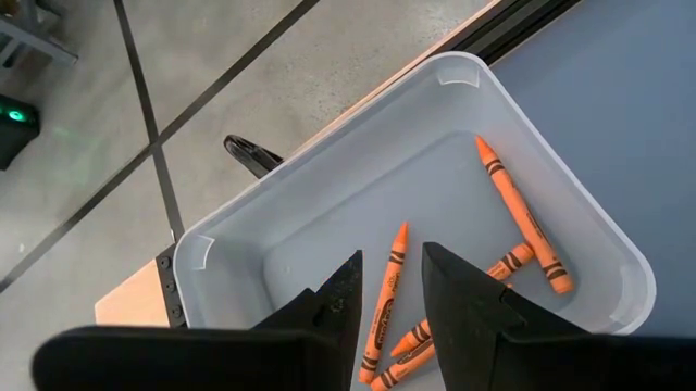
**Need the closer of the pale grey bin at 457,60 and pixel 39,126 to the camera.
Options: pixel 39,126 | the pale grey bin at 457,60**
the pale grey bin at 457,60

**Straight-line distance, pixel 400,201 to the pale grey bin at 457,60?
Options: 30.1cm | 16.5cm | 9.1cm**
9.1cm

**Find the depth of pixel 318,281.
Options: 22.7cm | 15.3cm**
22.7cm

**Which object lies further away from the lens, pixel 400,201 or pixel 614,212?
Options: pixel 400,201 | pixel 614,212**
pixel 400,201

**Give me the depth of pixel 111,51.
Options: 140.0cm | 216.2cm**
216.2cm

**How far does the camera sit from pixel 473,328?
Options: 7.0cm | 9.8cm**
7.0cm

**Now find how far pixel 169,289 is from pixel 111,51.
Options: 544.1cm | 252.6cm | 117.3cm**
252.6cm

